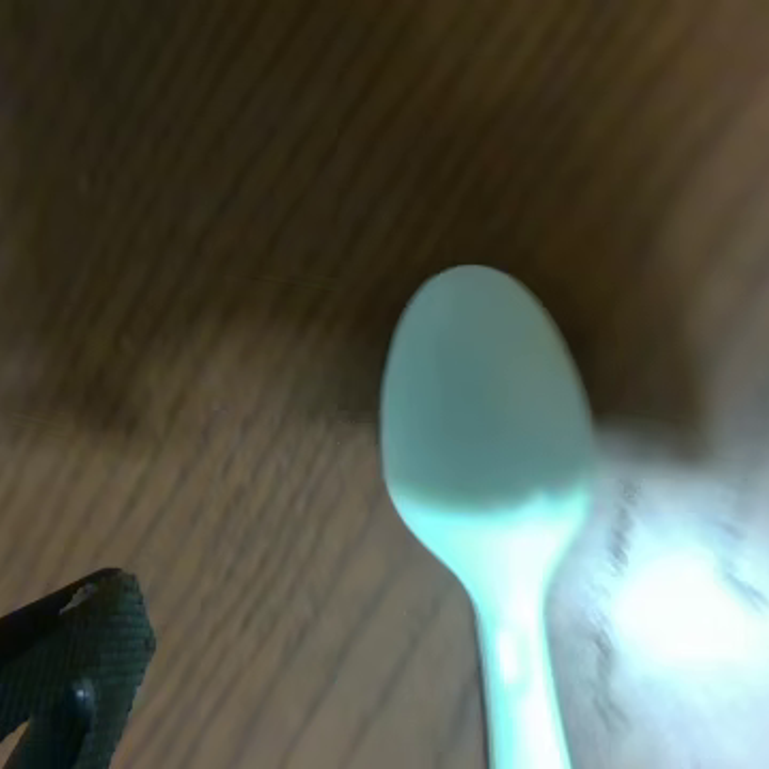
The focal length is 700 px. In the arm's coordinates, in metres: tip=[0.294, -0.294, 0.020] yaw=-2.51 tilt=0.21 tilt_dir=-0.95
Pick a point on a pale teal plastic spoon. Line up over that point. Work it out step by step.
Pale teal plastic spoon: at (485, 426)
Spot straight below the gripper: (467, 560)
Offset right in the image ≈ 0.003 m
Offset up in the image ≈ 0.024 m
Image right, in the arm's axes = (cos(yaw), sin(yaw)) = (cos(-2.51), sin(-2.51)) = (-0.807, -0.590)
Image up, in the arm's axes = (-sin(yaw), cos(yaw)) = (0.590, -0.807)
Move = offset right × image right + offset up × image up = 0.003 × (-0.807, -0.590) + 0.024 × (0.590, -0.807) = (0.012, -0.021) m
New position = tip + move = (0.294, -0.294) + (0.012, -0.021) = (0.306, -0.315) m
Length of the move = √(0.012² + (-0.021)²) = 0.024 m
Lined up before the move (within 0.02 m)? 0.024 ≥ 0.02, so no
